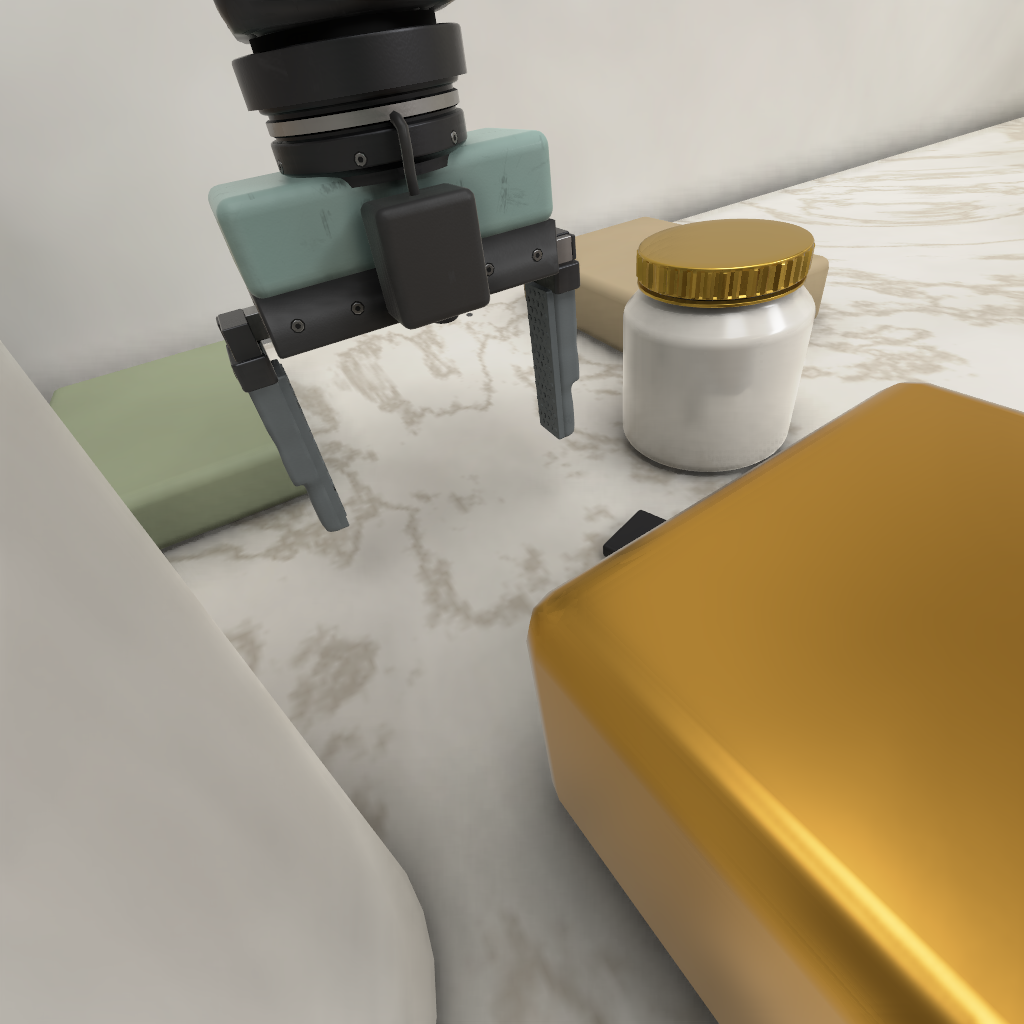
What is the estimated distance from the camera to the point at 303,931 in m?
0.083

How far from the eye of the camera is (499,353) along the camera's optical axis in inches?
18.31

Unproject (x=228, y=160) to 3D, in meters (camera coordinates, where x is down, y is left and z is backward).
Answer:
(-0.306, 0.247, -0.476)

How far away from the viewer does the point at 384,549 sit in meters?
0.294

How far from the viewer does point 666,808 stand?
97mm

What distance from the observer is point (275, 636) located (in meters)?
0.257

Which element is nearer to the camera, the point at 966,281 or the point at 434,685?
the point at 434,685

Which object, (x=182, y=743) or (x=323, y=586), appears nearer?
(x=182, y=743)

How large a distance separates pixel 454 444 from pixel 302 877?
29.7cm

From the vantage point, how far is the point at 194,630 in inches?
2.95

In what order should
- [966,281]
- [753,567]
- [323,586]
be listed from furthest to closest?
1. [966,281]
2. [323,586]
3. [753,567]

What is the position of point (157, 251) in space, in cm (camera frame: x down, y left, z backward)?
(-23.2, 31.6, -48.7)

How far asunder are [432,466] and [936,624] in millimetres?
281

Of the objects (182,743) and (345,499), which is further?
(345,499)

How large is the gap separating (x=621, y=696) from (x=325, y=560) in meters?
0.224

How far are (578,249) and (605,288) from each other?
0.101 meters

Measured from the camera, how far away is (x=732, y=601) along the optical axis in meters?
0.117

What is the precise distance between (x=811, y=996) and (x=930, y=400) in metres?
0.156

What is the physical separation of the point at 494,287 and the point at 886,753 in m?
0.183

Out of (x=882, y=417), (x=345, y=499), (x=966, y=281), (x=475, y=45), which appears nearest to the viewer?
(x=882, y=417)

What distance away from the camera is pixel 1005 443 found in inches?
5.66

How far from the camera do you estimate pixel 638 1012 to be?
0.143 metres

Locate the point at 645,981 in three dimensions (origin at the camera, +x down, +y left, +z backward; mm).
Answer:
(127, -36, -148)
